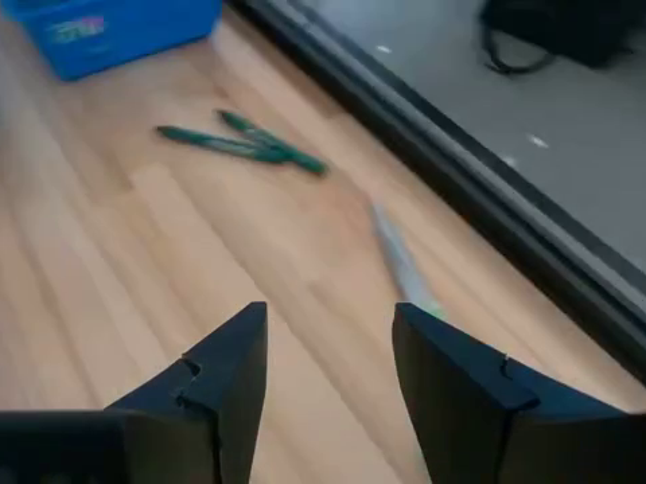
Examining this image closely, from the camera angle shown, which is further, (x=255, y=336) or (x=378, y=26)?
(x=378, y=26)

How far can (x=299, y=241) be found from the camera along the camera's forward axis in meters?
0.250

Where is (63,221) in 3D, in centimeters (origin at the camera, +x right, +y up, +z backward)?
(-14.6, 1.2, -23.6)

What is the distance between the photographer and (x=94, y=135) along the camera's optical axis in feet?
0.900

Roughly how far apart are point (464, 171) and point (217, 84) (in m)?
0.185

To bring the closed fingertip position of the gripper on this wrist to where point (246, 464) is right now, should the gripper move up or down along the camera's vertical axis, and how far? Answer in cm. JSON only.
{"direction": "down", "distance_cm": 2.4}

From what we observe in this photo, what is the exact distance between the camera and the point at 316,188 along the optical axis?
274 mm

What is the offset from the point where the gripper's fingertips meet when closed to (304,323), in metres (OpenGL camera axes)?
(-0.013, -0.023, -0.114)

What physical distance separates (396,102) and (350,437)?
0.218 meters

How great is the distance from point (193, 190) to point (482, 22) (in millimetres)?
2169

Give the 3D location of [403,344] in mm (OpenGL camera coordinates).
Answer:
(18, -24, -102)

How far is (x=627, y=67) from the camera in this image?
78.26 inches

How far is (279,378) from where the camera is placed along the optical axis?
20.6cm

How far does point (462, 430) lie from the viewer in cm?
7.5

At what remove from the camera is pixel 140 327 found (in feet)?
0.688

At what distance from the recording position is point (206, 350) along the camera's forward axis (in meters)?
0.075

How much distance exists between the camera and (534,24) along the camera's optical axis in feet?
6.203

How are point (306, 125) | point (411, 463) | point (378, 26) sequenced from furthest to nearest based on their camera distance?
point (378, 26) → point (306, 125) → point (411, 463)

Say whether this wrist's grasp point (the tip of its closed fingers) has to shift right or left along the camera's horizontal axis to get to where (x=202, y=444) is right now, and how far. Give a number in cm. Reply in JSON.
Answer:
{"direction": "left", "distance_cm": 1.8}

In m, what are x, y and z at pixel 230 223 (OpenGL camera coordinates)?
(-0.054, 0.011, -0.251)

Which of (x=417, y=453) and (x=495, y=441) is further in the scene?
(x=417, y=453)

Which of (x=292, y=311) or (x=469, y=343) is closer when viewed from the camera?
(x=469, y=343)

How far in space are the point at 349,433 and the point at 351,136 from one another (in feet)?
0.631

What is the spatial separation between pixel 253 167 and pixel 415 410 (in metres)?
0.211

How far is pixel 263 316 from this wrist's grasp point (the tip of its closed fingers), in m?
0.023

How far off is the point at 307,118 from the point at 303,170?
4.9 cm

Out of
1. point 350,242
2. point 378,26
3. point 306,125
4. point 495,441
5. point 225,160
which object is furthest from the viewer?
point 378,26
